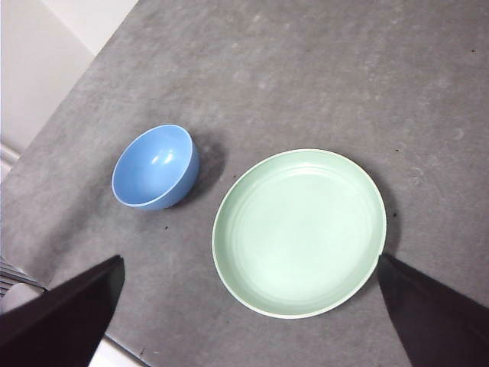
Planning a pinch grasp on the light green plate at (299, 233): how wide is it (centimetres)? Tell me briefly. 19.3 centimetres, roughly.
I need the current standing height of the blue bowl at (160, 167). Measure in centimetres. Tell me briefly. I'd say 5.5 centimetres.
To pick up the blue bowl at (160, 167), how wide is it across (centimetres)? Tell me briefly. Close to 12.9 centimetres.
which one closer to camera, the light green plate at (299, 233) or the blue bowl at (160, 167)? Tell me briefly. It's the light green plate.
